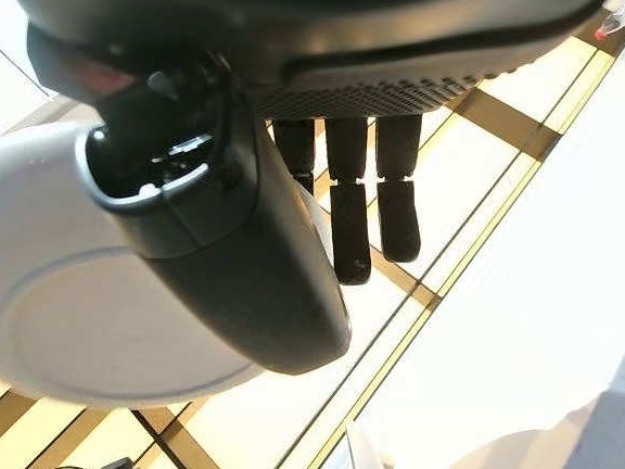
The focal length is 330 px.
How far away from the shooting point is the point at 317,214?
0.145 meters

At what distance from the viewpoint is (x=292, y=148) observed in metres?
0.140

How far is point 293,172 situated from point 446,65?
0.287ft

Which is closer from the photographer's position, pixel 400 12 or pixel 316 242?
pixel 400 12

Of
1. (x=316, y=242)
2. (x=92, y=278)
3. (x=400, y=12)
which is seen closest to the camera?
(x=400, y=12)

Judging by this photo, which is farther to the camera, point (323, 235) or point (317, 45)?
point (323, 235)

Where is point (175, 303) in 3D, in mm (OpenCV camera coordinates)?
(-61, 31, 147)

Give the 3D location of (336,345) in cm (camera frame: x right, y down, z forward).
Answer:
(0.8, 3.5, 10.1)

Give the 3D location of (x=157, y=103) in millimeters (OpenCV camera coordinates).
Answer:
(-25, -21, 55)

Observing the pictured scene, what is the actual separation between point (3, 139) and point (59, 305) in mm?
68

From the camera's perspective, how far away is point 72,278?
0.132m

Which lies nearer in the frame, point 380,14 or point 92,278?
point 380,14

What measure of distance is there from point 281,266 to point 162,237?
25mm

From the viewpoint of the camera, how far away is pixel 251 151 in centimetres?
6.3

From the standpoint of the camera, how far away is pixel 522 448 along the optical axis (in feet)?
0.725

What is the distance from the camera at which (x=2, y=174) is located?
10.4cm

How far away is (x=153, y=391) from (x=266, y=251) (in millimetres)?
144

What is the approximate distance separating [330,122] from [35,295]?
0.135 metres

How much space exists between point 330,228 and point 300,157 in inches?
1.35

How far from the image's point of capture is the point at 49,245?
12.2 cm

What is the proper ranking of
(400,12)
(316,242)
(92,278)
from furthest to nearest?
(92,278), (316,242), (400,12)

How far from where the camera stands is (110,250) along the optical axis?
127 millimetres

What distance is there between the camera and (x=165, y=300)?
0.478 feet
